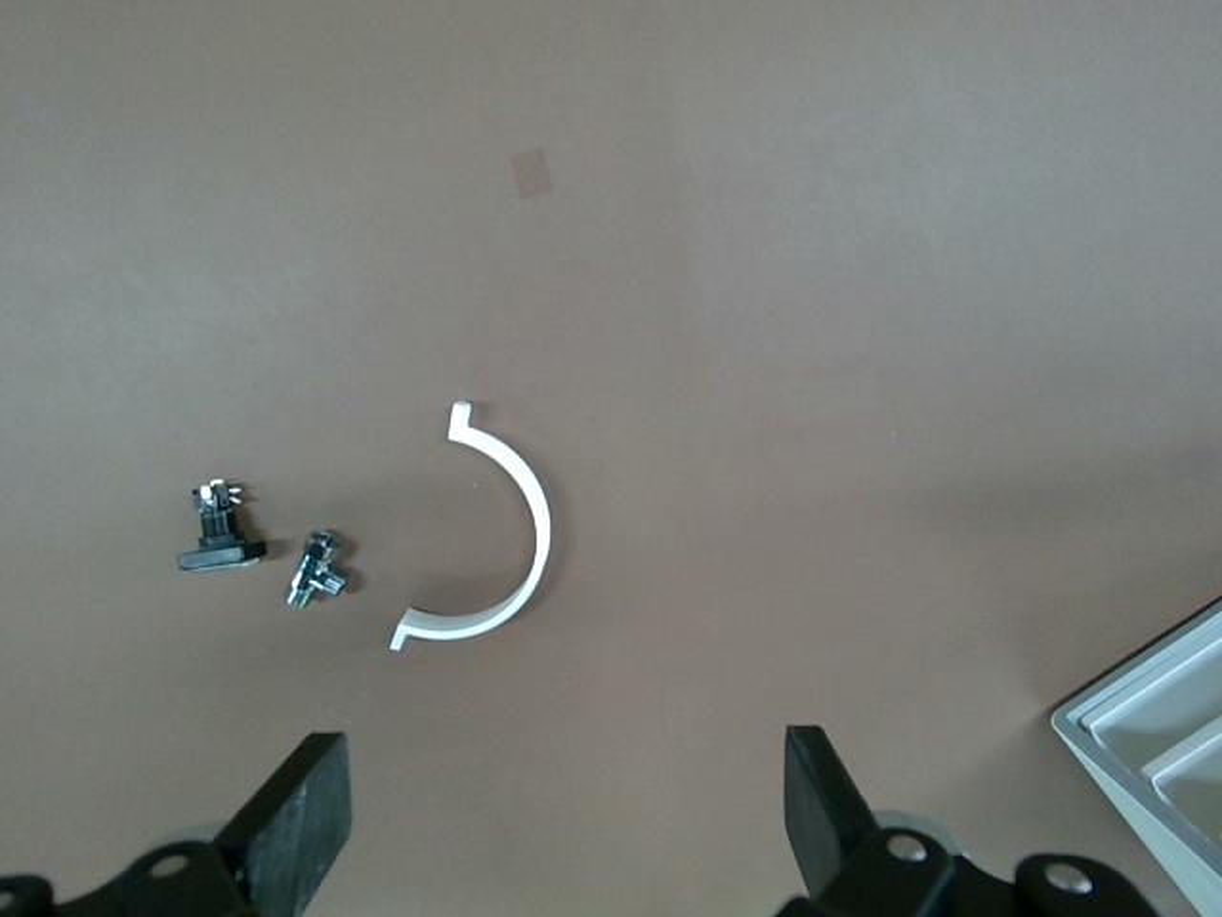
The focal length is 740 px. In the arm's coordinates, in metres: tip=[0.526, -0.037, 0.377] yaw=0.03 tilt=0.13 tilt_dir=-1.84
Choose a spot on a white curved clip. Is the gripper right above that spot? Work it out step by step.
White curved clip: pixel (422, 625)
Where the gripper would land: (622, 441)
Gap right in the picture ≈ -0.154 m
Gap up in the picture ≈ -0.135 m
Picture right, in the arm's axes = (cos(yaw), sin(yaw)) = (cos(0.03), sin(0.03)) = (1.000, 0.030)
Picture up, in the arm's axes = (-sin(yaw), cos(yaw)) = (-0.030, 1.000)
Move = gap right × picture right + gap up × picture up = -0.154 × (1.000, 0.030) + (-0.135) × (-0.030, 1.000) = (-0.150, -0.140) m
Goal = tip + move = (0.526, -0.037) + (-0.150, -0.140) = (0.376, -0.177) m
Length of the move = √((-0.150)² + (-0.140)²) = 0.205 m
Lined up (within 0.02 m)? 0.205 ≥ 0.02, so no
